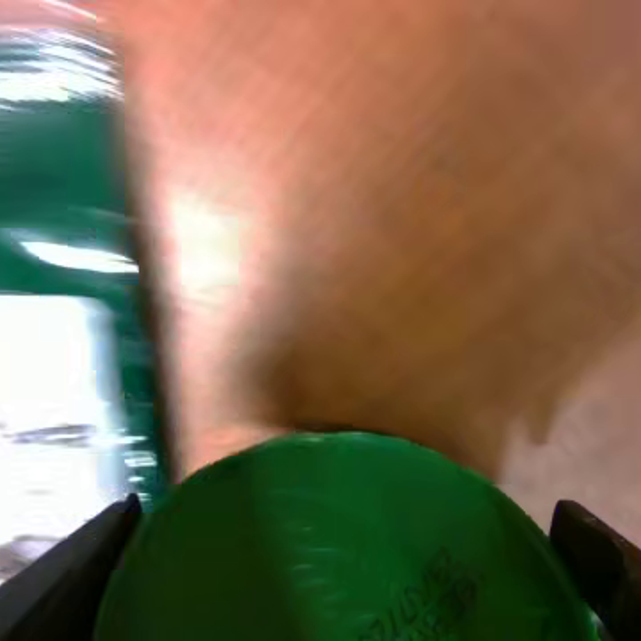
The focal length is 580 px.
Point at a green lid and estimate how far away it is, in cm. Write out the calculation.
Pixel: (344, 533)
Edges: (136, 535), (543, 535)
Apparent size = 543 - 136 = 407 px
True size ≈ 5.7 cm
Distance = focal length * true size / apparent size = 580 * 5.7 / 407 = 8.1 cm
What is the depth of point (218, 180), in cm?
9.7
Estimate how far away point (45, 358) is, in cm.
10.8
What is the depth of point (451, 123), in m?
0.087
